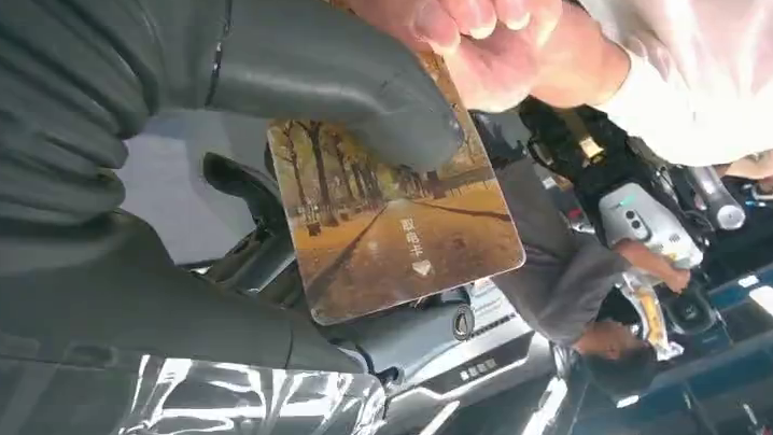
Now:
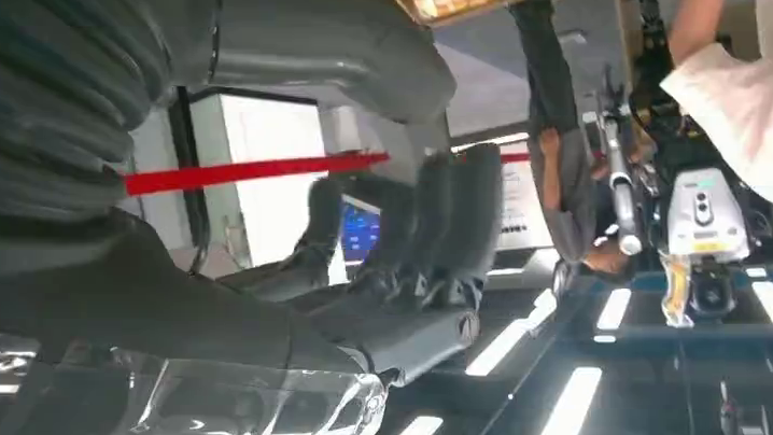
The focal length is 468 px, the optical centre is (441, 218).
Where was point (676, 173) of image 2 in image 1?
[598, 201]
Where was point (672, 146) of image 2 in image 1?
[584, 178]
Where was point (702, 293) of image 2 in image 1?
[678, 313]
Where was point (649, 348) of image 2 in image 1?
[675, 396]
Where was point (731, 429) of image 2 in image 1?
out of view
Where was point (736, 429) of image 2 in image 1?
out of view
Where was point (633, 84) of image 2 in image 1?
[526, 134]
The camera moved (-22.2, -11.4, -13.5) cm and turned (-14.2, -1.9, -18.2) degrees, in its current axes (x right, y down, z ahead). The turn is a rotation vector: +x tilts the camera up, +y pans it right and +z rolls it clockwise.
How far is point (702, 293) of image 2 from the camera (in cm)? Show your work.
In image 1: (678, 313)
Lens distortion: small
Corrected for the turn = (678, 313) rotated by (14.2, 1.9, 18.2) degrees = (665, 268)
Shift in x = 665 - 702 = -37 px
Pixels from centre = 665 - 441 = 224 px
Depth = (focal length * move right - pixels from centre * move ahead) / shift = (468 * (-22.2) - 224 * (-13.5)) / (-37) = (-10389.6 - (-3024)) / (-37) = -7365.6 / (-37) = 199.1 cm
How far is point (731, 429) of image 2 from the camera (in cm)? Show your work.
In image 1: out of view, so can't triangulate
Depth: about 185.5 cm
